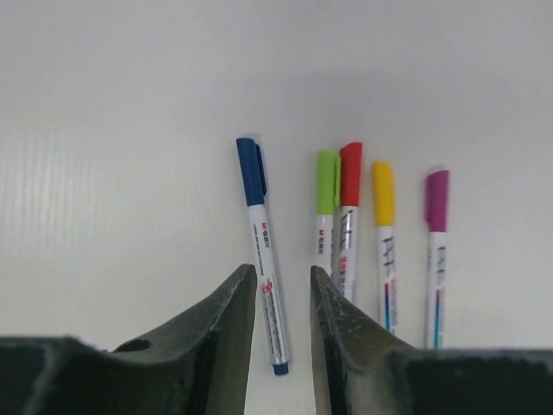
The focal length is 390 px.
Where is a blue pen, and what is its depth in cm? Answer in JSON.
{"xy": [250, 154], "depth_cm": 23.8}
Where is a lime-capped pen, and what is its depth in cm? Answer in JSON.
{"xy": [327, 159], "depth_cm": 24.7}
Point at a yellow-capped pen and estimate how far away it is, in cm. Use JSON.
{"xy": [381, 170], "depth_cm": 25.3}
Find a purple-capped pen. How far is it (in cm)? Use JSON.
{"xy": [437, 182], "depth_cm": 26.0}
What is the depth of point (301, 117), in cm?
25.6
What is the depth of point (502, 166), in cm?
27.9
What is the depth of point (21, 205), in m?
0.221
